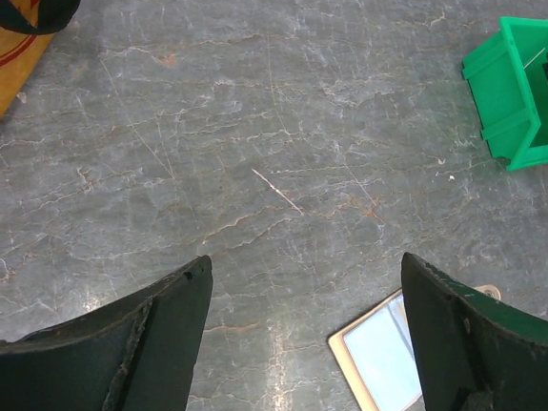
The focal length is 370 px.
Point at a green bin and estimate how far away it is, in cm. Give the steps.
Location: (521, 131)
Endpoints: (514, 17), (524, 167)
Apparent size = √((524 − 514)² + (167 − 17)²) = 150 px
Physical size ≈ 18.5 cm
Depth = focal length × physical size / apparent size = 370 × 18.5 / 150 = 45.6 cm
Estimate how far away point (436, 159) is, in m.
0.467
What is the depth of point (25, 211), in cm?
29.4
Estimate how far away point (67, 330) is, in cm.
7.8
